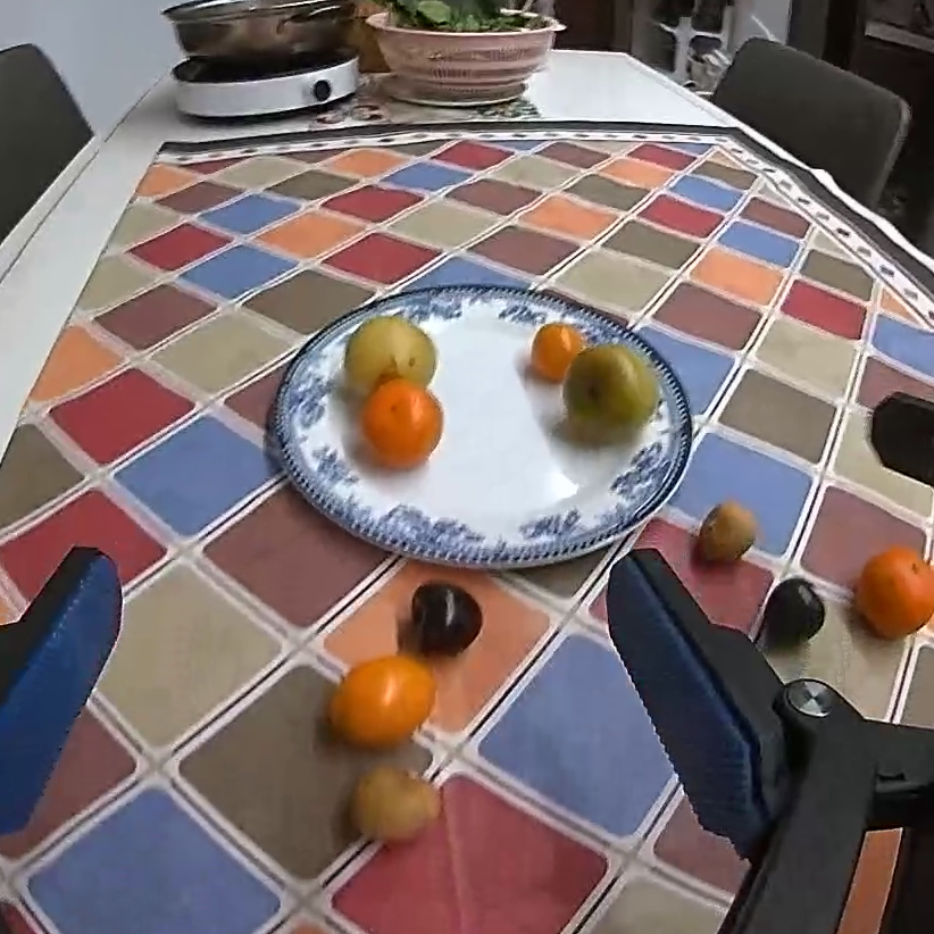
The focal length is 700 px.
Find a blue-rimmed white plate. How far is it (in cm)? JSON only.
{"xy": [644, 493], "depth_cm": 29.8}
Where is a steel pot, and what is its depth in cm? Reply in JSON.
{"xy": [264, 50], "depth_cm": 77.7}
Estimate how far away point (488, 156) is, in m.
0.68
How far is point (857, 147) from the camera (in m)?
0.66
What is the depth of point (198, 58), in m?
0.82
